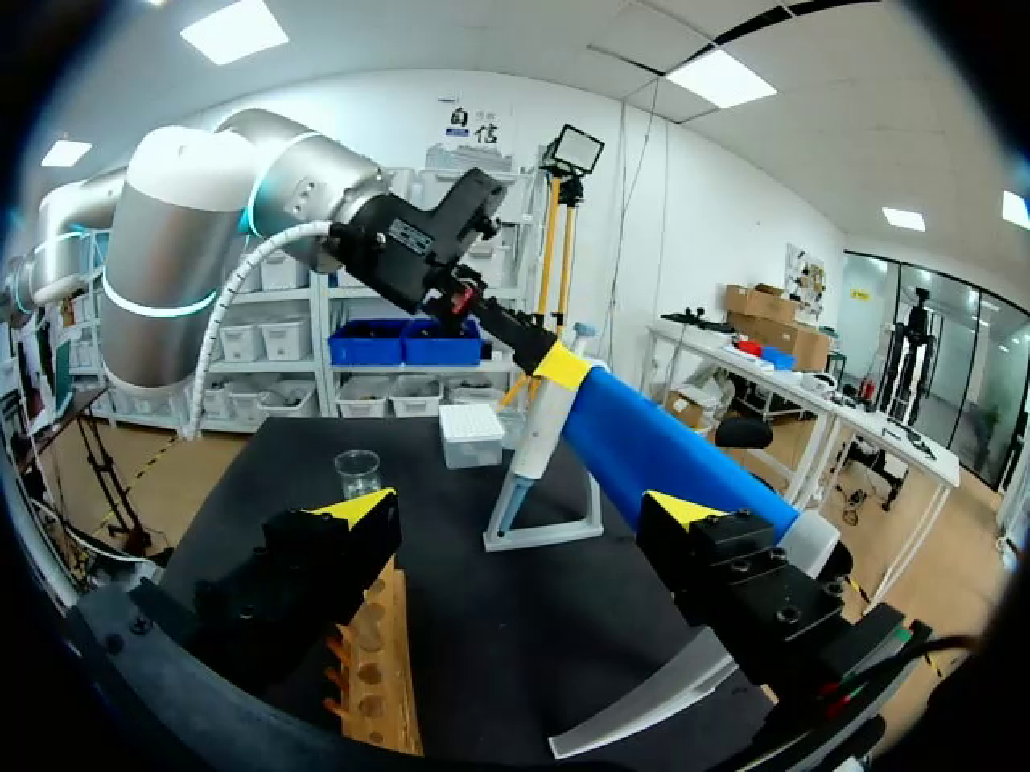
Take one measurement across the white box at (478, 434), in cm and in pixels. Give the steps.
True size ≈ 10.9 cm
Endpoints: (441, 437), (504, 432)
Apparent size = √((504 − 441)² + (437 − 432)²) = 63 px
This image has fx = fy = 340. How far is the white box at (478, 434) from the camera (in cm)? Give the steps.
Distance from the camera = focal length × true size / apparent size = 340 × 10.9 / 63 = 58.8 cm
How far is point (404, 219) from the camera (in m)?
0.198
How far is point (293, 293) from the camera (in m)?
1.523
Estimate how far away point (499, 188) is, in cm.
21.7
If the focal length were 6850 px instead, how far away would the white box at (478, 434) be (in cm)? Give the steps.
Distance from the camera = focal length × true size / apparent size = 6850 × 10.9 / 63 = 1185.2 cm
